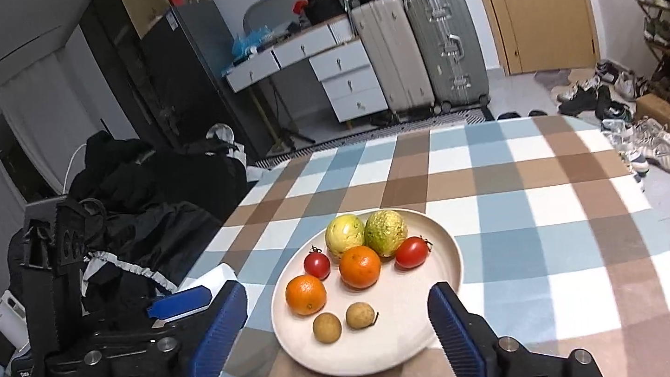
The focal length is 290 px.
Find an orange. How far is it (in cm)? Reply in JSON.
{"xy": [358, 265], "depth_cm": 27.0}
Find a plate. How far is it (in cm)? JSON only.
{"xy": [402, 332], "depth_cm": 23.2}
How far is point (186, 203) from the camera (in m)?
0.658
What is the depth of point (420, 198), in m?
0.366
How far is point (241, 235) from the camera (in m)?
0.486
